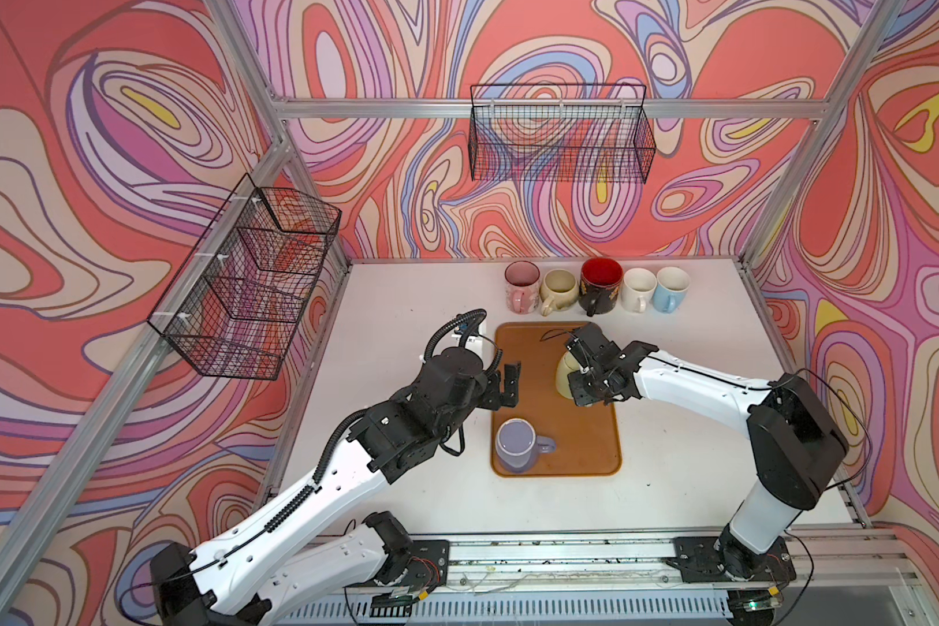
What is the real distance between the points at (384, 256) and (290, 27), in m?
0.59
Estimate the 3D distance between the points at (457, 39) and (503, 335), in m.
0.64
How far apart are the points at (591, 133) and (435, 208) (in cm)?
44.9
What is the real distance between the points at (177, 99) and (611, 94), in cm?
79.2
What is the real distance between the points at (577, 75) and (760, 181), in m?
0.55
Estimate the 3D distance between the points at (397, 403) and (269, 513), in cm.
16.6
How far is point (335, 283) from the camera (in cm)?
123.5
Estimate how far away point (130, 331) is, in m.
0.60
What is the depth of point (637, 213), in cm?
115.6
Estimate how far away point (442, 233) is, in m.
1.21
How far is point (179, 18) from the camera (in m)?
0.69
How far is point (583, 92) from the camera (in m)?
0.92
